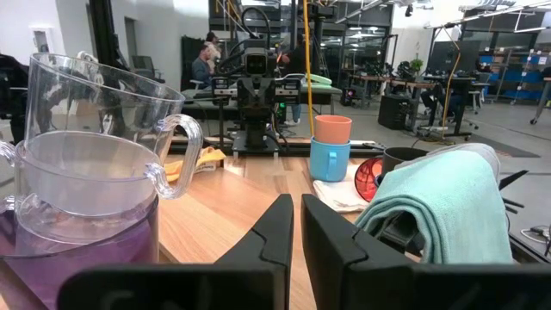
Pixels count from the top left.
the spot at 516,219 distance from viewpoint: 2.40 m
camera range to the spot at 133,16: 4.83 m
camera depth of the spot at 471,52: 4.76 m
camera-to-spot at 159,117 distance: 0.16 m
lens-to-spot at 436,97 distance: 4.85 m
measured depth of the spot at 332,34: 5.42 m
